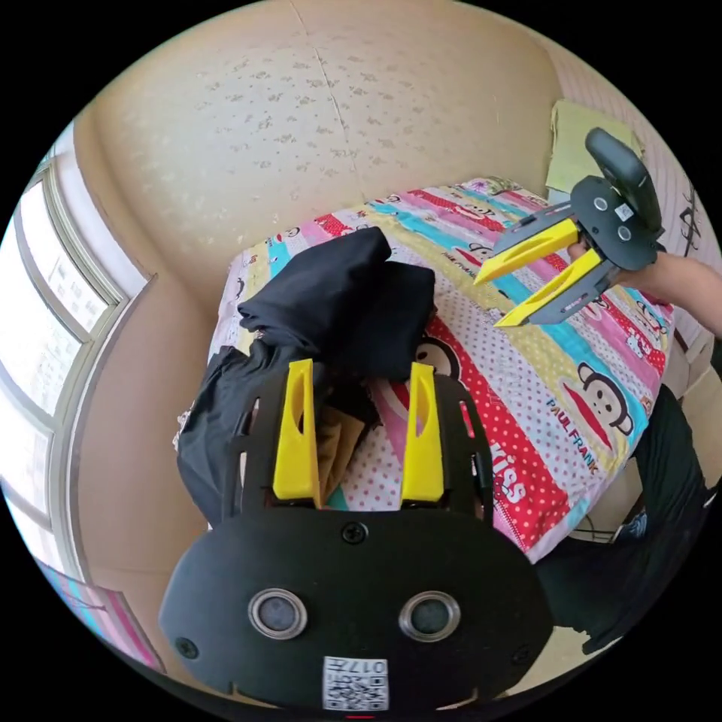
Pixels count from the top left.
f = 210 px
Depth to the surface at column 256, row 234, please.
Options: 101.4 cm | 159.7 cm
Answer:
101.4 cm
Distance of the surface at column 502, row 477 from the lens?
Options: 50.7 cm | 24.1 cm
Answer:
24.1 cm
If I'm looking through this camera, how far away is the surface at column 209, row 237?
Options: 91.5 cm | 64.2 cm
Answer:
91.5 cm
quick check: the surface at column 460, row 525 or the surface at column 492, row 397 closer to cam?
Options: the surface at column 460, row 525 | the surface at column 492, row 397
Answer:
the surface at column 460, row 525
What depth does the camera see the surface at column 186, row 345 at?
Options: 94.3 cm | 48.6 cm
Answer:
94.3 cm
Roughly how far is the surface at column 256, row 234 from the surface at column 460, row 525 in the actual scene?
Options: 144.0 cm | 70.5 cm | 34.5 cm
Answer:
144.0 cm
What's the depth of the surface at column 498, row 517 in this frame?
Options: 30.1 cm | 21.3 cm
Answer:
21.3 cm
